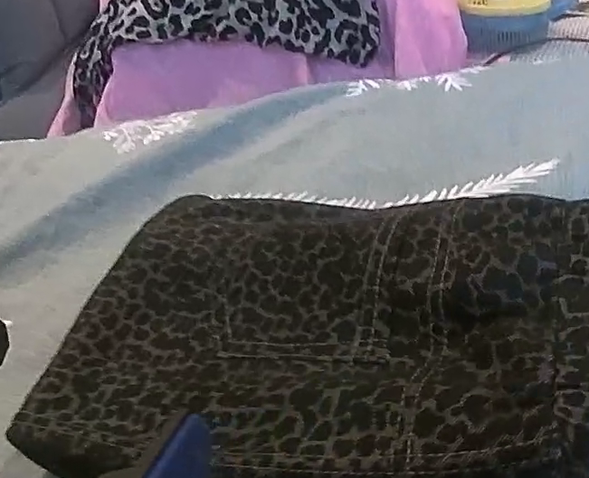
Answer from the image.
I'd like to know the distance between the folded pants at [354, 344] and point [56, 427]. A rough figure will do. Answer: 150 mm
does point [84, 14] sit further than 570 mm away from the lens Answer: Yes
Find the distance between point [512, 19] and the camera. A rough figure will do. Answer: 987 mm
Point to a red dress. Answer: The camera can't see the red dress from here.
